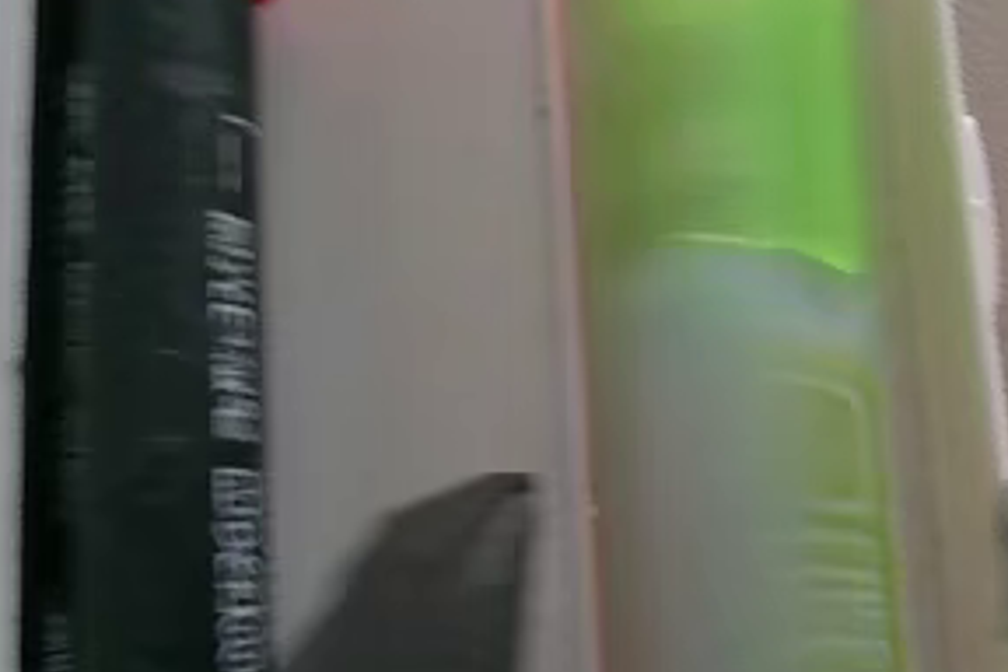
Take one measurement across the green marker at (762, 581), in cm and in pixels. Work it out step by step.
Actual size ≈ 2.4 cm
Endpoints: (604, 596), (897, 570)
Size in the image = sqrt((897 - 604)^2 + (596 - 570)^2) = 294 px
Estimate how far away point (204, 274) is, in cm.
11.7
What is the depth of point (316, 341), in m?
0.12
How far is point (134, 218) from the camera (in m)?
0.12
